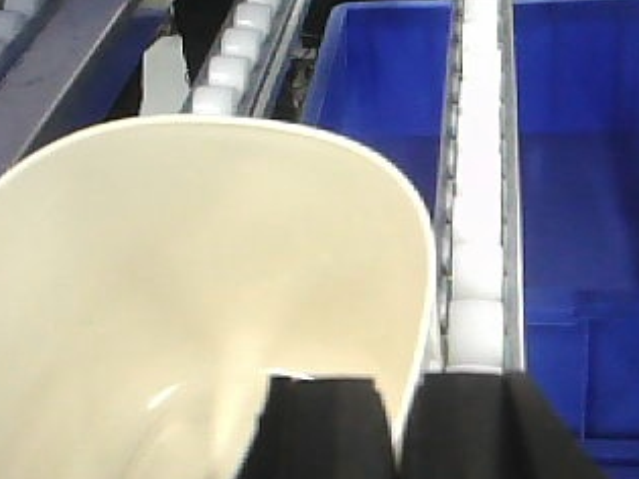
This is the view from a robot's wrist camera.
Question: So which is further, the spot at pixel 201,193 or the spot at pixel 619,167?
Answer: spot at pixel 619,167

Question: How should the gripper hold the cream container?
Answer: Pinch its thin rim gently but securely

Question: Where along the depth axis is the spot at pixel 187,228, counting from the camera in inches? Leave out the unit.
Answer: 12.8

Question: Depth reading at the white bin near 136,329 in inches? Leave out the unit.
Answer: 13.5

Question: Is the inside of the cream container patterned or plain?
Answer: Plain and smooth

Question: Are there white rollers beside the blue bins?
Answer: Yes, rows of white rollers run alongside them.

